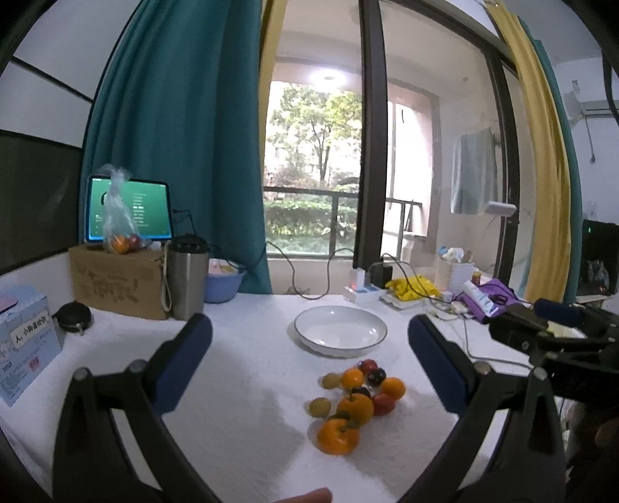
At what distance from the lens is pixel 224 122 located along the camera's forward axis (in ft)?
1.66

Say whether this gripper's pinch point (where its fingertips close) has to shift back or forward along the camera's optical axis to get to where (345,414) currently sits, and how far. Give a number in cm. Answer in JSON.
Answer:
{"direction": "forward", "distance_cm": 7.9}

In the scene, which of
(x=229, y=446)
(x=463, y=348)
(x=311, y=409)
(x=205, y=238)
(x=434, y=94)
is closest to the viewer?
(x=229, y=446)

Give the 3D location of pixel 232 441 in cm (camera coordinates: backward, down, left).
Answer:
(-18.2, 20.5, 8.0)

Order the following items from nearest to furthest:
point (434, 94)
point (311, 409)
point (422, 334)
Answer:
point (422, 334)
point (311, 409)
point (434, 94)

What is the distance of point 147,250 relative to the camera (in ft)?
1.42

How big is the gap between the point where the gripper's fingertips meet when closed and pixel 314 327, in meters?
0.35

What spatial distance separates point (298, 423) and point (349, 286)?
46.9 centimetres

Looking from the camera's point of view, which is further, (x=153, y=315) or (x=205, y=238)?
(x=205, y=238)

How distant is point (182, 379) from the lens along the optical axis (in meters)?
0.07

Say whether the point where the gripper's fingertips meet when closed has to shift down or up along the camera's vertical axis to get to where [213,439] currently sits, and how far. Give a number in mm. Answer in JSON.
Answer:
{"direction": "down", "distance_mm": 169}

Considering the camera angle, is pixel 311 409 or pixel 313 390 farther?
pixel 313 390

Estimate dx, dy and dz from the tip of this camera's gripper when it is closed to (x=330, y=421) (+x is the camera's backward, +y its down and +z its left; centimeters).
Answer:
(-6.8, 14.4, -2.5)

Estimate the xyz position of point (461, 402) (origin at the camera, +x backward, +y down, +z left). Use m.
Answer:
(-0.057, 0.053, -0.054)

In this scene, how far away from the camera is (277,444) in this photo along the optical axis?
0.19 metres

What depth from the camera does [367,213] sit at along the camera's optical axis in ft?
2.33

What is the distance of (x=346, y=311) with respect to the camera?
1.647 feet

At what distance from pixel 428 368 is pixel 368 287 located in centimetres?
59.8

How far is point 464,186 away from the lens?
35.33 inches

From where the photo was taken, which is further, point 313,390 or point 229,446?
point 313,390

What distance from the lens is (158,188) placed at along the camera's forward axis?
52.8cm

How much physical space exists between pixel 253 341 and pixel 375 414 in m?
0.25

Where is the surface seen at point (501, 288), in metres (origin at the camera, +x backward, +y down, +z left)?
(-0.525, 0.116, -0.580)

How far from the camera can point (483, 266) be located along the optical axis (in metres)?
1.07

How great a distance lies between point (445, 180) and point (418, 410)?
0.93 metres

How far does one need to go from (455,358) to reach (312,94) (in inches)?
33.49

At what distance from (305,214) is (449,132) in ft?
2.44
